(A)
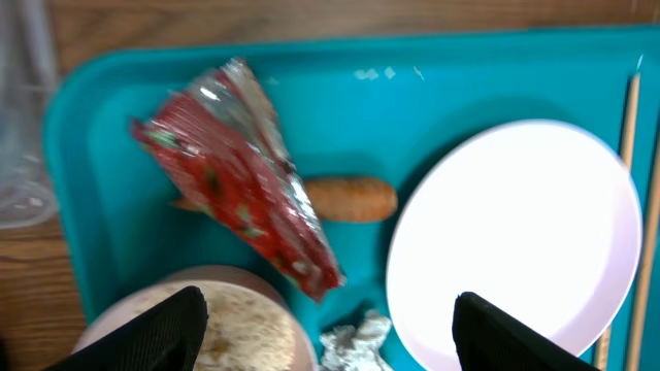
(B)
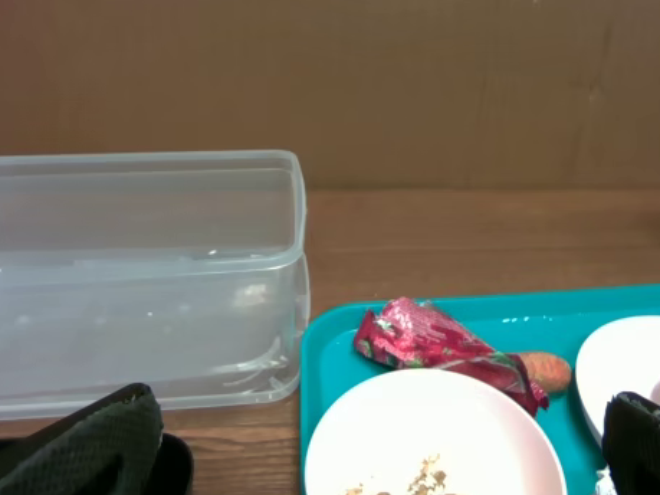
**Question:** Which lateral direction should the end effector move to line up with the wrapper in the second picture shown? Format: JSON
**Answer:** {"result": "right"}

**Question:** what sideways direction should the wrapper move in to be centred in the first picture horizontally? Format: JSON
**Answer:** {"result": "right"}

